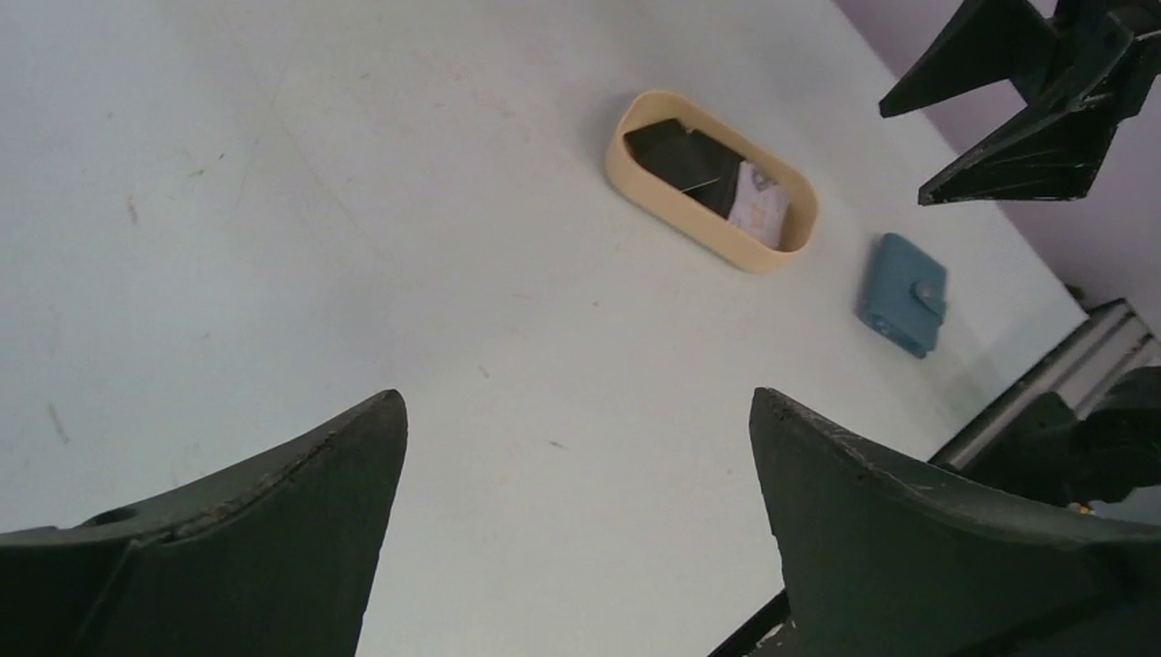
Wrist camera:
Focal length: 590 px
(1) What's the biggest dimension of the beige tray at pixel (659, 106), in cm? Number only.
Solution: 19.3
